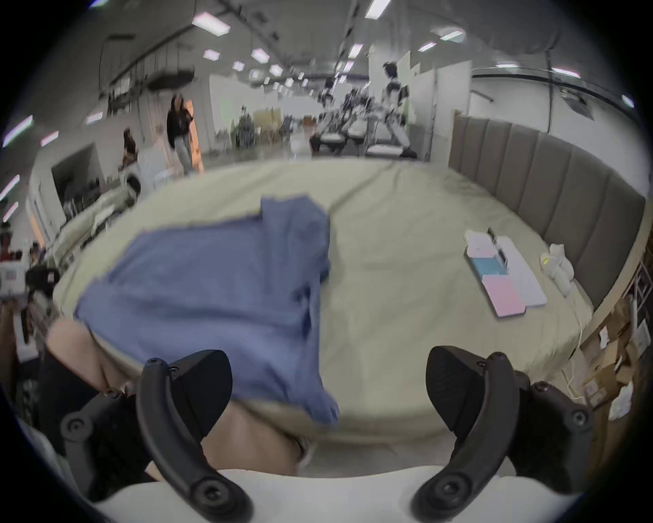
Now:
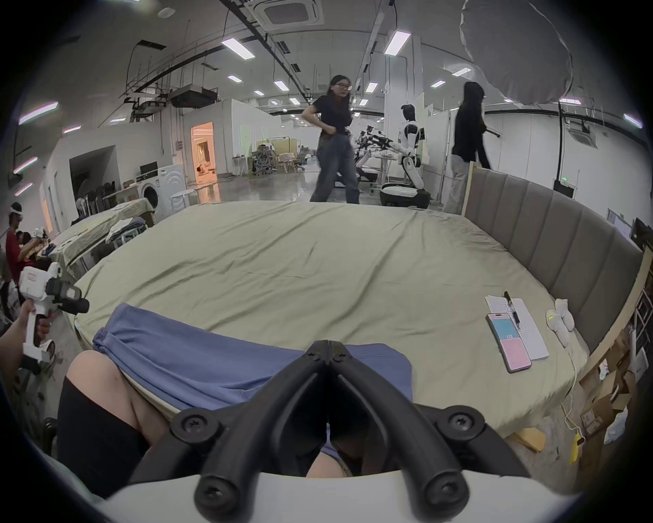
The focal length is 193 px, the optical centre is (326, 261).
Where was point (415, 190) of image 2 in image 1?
[401, 148]
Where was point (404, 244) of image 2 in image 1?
[373, 186]
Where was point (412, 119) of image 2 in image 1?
[394, 76]
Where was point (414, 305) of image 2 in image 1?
[373, 238]
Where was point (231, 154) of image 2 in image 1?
[213, 131]
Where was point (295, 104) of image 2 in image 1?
[276, 73]
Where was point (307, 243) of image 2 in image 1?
[269, 192]
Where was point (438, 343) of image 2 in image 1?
[399, 276]
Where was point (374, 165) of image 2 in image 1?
[360, 128]
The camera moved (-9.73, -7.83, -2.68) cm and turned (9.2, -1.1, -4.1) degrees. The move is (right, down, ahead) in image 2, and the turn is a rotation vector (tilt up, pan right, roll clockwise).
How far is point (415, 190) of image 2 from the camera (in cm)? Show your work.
Same point in image 1: (401, 148)
Lens distortion: too large to triangulate
Depth by eye ~ 238.1 cm
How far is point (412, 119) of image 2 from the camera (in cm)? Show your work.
Same point in image 1: (394, 76)
Lens distortion: too large to triangulate
Depth by eye ~ 197.4 cm
